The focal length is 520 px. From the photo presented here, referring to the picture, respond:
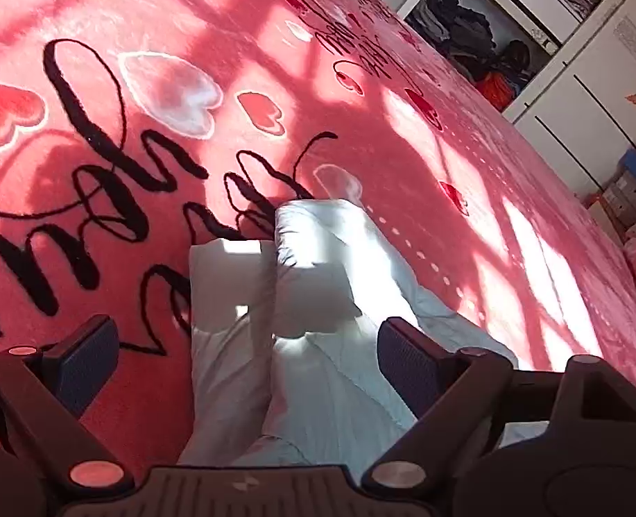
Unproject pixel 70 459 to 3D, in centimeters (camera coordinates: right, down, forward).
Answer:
(-3.4, 2.9, 6.4)

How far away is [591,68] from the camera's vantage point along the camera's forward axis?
2.057m

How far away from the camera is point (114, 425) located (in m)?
0.196

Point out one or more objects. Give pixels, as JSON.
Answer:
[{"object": "pale blue garment", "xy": [299, 329]}]

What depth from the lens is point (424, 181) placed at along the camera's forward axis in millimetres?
608

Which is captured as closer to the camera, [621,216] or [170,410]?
[170,410]

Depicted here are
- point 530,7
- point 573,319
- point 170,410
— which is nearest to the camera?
point 170,410

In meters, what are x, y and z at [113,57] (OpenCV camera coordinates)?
(-0.153, -0.151, 0.354)

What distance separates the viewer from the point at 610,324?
0.823 m

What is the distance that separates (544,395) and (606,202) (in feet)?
8.063

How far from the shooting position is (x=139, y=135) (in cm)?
32.3

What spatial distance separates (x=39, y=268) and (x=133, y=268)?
5.1cm

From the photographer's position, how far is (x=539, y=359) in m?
0.533

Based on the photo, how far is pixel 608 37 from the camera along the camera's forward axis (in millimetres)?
1963

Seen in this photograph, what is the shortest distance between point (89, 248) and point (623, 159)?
2.557 meters

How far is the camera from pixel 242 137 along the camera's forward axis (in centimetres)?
40.3

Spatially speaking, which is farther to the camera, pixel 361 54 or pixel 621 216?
pixel 621 216

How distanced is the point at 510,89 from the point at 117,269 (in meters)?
2.369
